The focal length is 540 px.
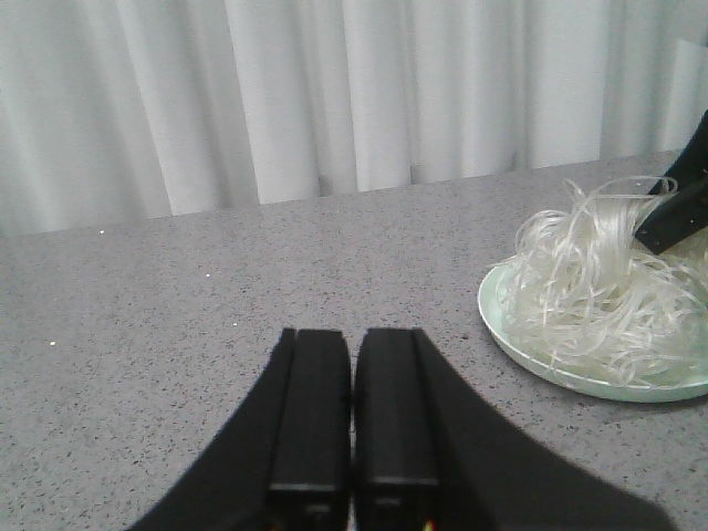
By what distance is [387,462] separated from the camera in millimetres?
78

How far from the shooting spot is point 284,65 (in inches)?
25.60

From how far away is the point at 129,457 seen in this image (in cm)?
33.4

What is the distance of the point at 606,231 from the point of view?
1.096 ft

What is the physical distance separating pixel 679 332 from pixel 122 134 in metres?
0.65

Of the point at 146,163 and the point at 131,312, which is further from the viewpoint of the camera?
the point at 146,163

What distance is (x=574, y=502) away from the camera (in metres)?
0.06

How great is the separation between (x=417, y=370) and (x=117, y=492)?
0.930ft

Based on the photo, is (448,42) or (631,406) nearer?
(631,406)

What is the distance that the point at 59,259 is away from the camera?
0.62 metres

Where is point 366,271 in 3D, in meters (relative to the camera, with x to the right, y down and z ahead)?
(0.011, 0.029, 0.511)

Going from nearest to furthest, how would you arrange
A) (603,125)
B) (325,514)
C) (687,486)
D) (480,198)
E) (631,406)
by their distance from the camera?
(325,514)
(687,486)
(631,406)
(480,198)
(603,125)

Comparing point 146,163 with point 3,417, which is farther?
point 146,163

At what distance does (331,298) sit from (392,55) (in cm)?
33.0

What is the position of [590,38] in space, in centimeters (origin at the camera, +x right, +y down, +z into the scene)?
(27.8, -23.9, 64.6)

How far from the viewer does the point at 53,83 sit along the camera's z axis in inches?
25.56

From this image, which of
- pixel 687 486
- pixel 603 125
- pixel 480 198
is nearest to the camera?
pixel 687 486

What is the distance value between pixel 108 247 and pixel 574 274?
522 millimetres

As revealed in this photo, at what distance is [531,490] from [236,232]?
0.59 meters

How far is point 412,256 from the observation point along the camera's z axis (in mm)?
528

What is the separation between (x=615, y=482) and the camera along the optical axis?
278 mm

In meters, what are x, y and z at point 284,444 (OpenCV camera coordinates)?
(-0.010, 0.029, 0.078)

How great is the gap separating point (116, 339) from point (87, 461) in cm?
13.8
